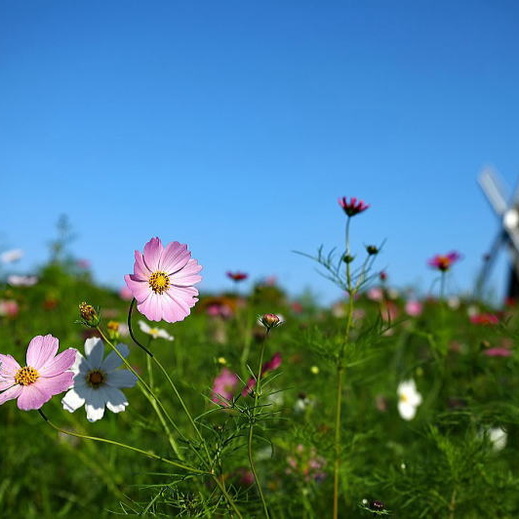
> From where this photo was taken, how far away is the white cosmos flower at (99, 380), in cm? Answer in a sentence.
The white cosmos flower at (99, 380) lies at roughly 64.4 cm from the camera.
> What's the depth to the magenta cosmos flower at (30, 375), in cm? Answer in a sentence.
In camera coordinates, the magenta cosmos flower at (30, 375) has a depth of 56.9 cm.
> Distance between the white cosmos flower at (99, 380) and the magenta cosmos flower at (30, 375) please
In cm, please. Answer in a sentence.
A straight line from the white cosmos flower at (99, 380) to the magenta cosmos flower at (30, 375) would be 8.2 cm long.
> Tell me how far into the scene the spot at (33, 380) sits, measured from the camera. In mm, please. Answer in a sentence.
In this image, the depth of the spot at (33, 380) is roughly 566 mm.
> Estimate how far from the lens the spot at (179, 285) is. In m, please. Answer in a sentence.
The z-distance from the camera to the spot at (179, 285) is 0.592 m.
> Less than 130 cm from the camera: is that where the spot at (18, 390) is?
yes
